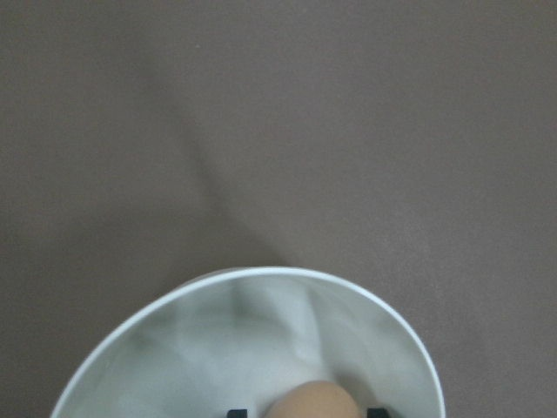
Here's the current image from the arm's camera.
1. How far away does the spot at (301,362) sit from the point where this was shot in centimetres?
16.3 cm
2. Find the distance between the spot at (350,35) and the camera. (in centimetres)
15.6 cm
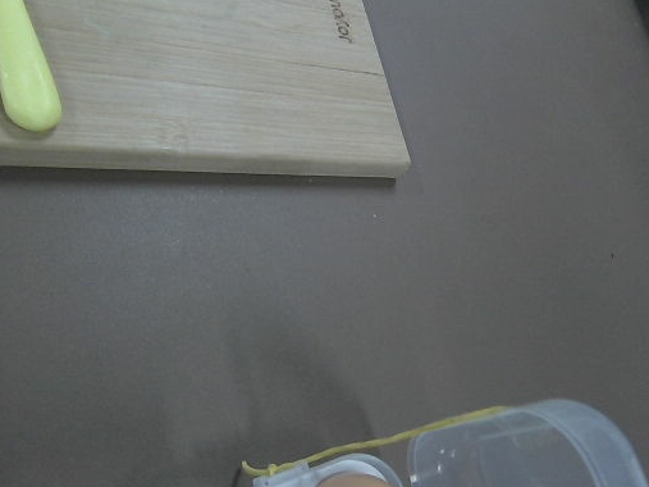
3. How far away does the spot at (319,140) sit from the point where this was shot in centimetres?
33.2 cm
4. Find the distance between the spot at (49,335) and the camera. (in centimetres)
24.1 cm
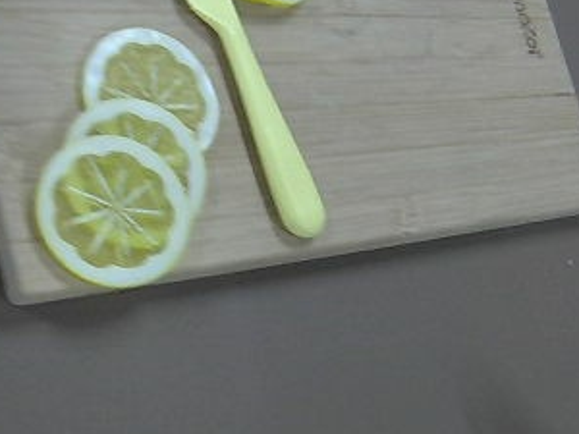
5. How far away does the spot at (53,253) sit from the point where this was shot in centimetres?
32.0 cm
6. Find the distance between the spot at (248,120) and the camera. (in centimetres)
38.8 cm
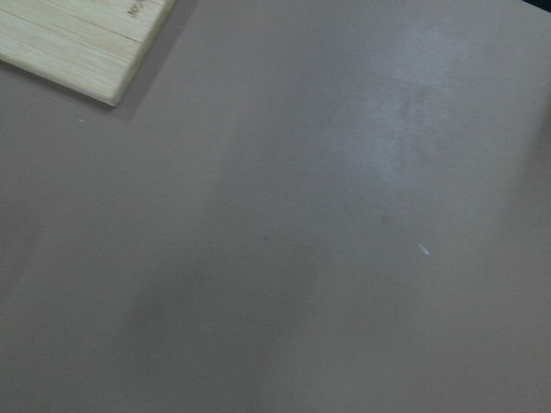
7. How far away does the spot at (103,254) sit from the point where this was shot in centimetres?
36.0 cm
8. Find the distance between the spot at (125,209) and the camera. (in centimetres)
36.8 cm
